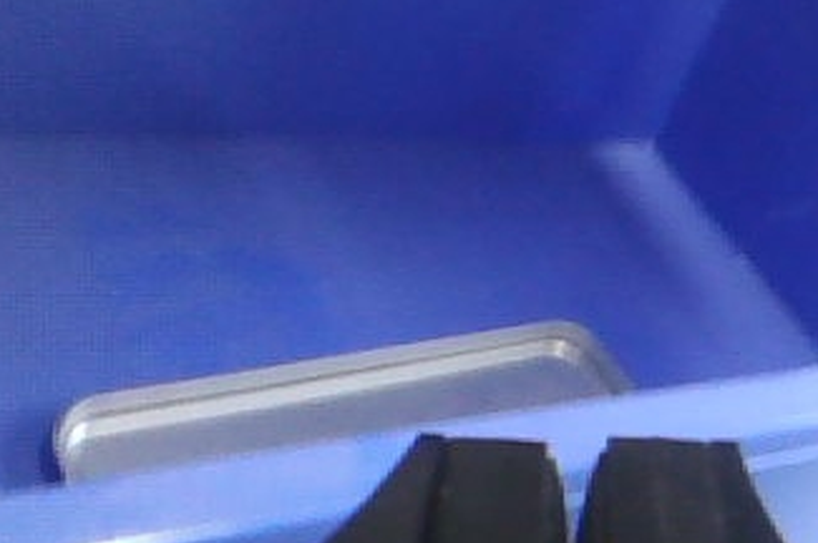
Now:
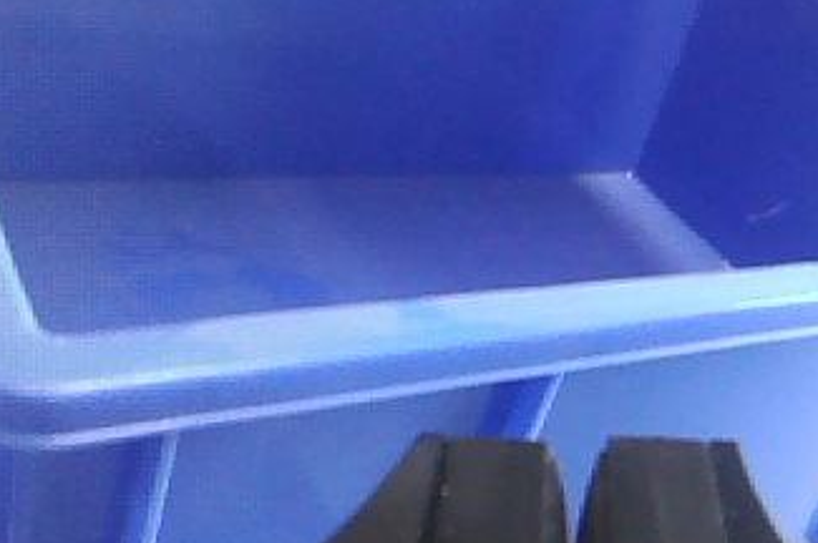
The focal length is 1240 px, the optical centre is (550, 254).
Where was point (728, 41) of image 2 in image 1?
[769, 17]
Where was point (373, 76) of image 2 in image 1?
[380, 34]
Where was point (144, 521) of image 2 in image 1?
out of view
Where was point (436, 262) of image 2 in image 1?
[432, 243]
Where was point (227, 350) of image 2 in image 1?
[152, 516]
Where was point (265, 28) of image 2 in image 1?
out of view
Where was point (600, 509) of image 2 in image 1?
on the gripper
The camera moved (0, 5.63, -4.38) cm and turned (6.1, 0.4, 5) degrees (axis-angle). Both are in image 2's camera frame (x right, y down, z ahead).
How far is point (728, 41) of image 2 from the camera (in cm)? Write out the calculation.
In image 1: (769, 17)
Lens distortion: small
Corrected for the turn = (769, 17) rotated by (-6.1, -0.4, -5) degrees = (741, 134)
Disparity in y = 134 - 41 = 93 px
Pixels from centre = 134 - 254 = -120 px
Depth = (focal length · move down - pixels from centre · move ahead) / disparity = (1240 · 5.63 - (-120) · (-4.38)) / 93 = (6981.2 - 525.6) / 93 = 6455.6 / 93 = 69.4 cm
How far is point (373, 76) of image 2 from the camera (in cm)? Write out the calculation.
In image 1: (380, 34)
Lens distortion: small
Corrected for the turn = (380, 34) rotated by (-6.1, -0.4, -5) degrees = (361, 184)
Disparity in y = 184 - 76 = 108 px
Pixels from centre = 184 - 254 = -70 px
Depth = (focal length · move down - pixels from centre · move ahead) / disparity = (1240 · 5.63 - (-70) · (-4.38)) / 108 = (6981.2 - 306.6) / 108 = 6674.6 / 108 = 61.8 cm
